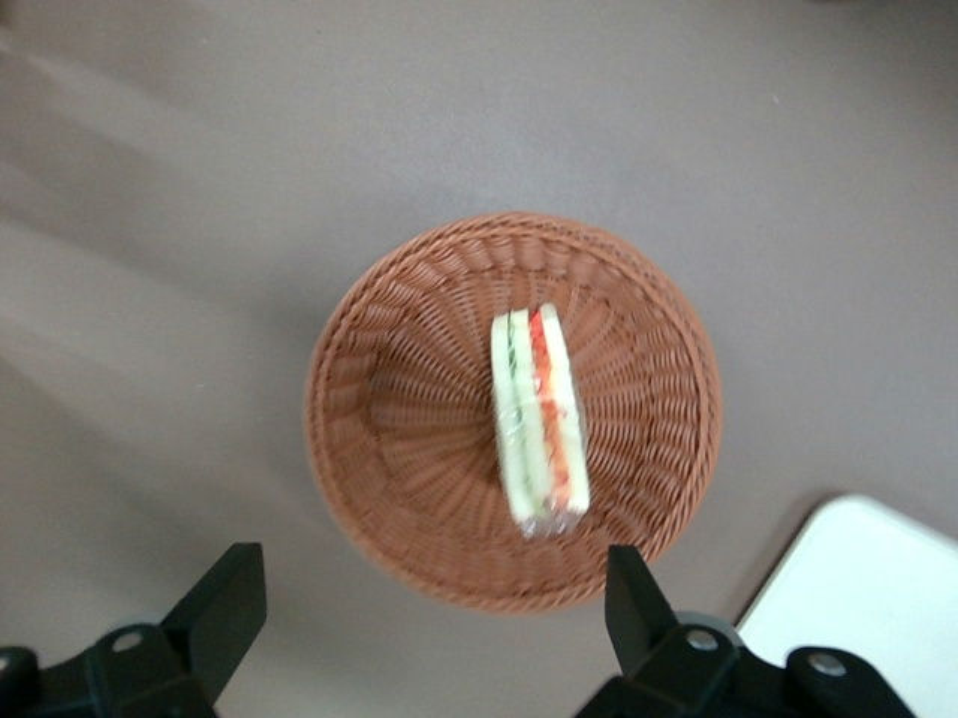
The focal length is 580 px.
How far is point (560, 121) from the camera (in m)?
0.423
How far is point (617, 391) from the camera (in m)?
0.442
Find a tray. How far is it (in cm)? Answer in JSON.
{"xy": [870, 599], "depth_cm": 48.8}
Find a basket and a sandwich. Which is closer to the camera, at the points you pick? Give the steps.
Basket: pixel (389, 448), depth ~ 45.7 cm
Sandwich: pixel (541, 421), depth ~ 36.3 cm
Comparison: 36.3 < 45.7
Closer to the camera: sandwich
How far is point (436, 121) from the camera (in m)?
0.423
